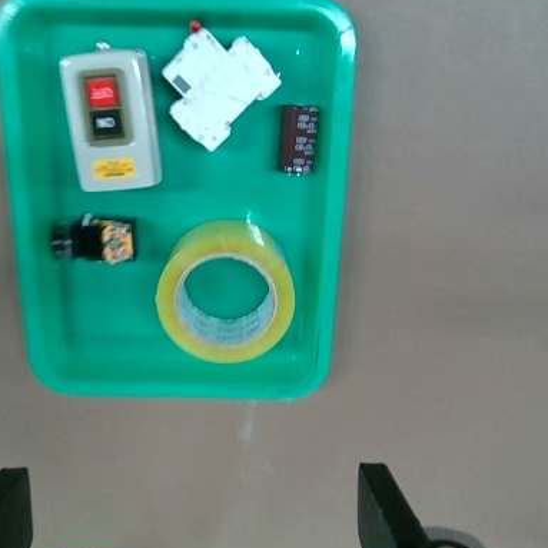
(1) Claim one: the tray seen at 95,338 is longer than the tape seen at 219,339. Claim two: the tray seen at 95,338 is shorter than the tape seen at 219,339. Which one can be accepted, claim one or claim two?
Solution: claim one
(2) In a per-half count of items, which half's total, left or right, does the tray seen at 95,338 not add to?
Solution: right
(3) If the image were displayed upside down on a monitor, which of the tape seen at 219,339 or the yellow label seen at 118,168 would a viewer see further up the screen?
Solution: the tape
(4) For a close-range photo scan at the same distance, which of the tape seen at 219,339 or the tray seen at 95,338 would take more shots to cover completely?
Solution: the tray
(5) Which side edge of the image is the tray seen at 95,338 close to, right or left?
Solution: left
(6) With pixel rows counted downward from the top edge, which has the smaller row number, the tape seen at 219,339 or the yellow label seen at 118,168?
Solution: the yellow label
